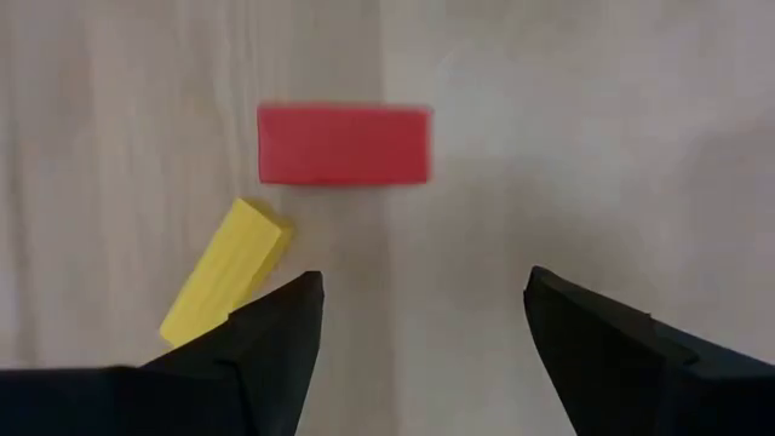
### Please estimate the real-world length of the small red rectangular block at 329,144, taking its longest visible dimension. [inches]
~2.5 inches

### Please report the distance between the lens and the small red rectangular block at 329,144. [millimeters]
~149 millimeters

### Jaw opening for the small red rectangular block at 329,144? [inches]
~1.2 inches

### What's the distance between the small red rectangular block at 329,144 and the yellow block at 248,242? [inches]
~2.0 inches

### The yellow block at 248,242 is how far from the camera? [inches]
~6.3 inches

